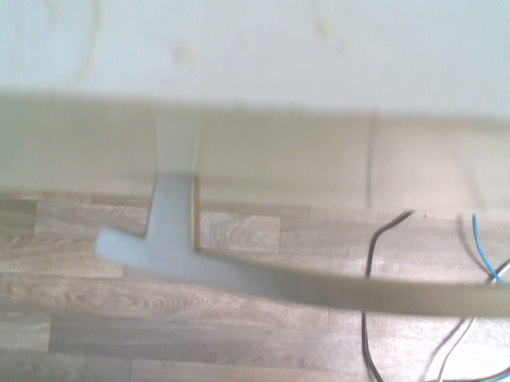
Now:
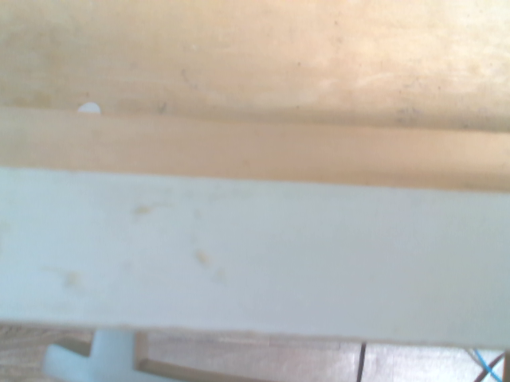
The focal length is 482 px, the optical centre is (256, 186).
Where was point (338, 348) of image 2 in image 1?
[345, 255]
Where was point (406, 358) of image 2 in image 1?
[413, 264]
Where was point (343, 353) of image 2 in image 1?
[350, 260]
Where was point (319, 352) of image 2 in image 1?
[328, 259]
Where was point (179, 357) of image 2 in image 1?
hidden
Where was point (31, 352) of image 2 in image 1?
[44, 260]
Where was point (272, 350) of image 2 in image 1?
[281, 257]
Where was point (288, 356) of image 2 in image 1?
[297, 263]
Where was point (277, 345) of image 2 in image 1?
[286, 253]
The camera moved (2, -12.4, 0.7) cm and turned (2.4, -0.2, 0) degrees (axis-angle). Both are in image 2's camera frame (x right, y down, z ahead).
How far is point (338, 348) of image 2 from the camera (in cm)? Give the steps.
In image 1: (345, 255)
Lens distortion: small
Corrected for the turn = (345, 255) rotated by (-2.4, 0.2, 0) degrees = (347, 276)
Parallax in y = 276 - 348 = -72 px
Pixels from centre = 276 - 186 = 90 px
Depth = (focal length * move down - pixels from centre * move ahead) / parallax = (482 * (-12.4) - 90 * 0.7) / (-72) = (-5976.8 - 63) / (-72) = -6039.8 / (-72) = 83.9 cm
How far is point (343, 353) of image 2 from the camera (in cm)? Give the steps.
In image 1: (350, 260)
Lens distortion: small
Corrected for the turn = (350, 260) rotated by (-2.4, 0.2, 0) degrees = (352, 281)
Parallax in y = 281 - 353 = -72 px
Pixels from centre = 281 - 186 = 95 px
Depth = (focal length * move down - pixels from centre * move ahead) / parallax = (482 * (-12.4) - 95 * 0.7) / (-72) = (-5976.8 - 66.5) / (-72) = -6043.3 / (-72) = 83.9 cm
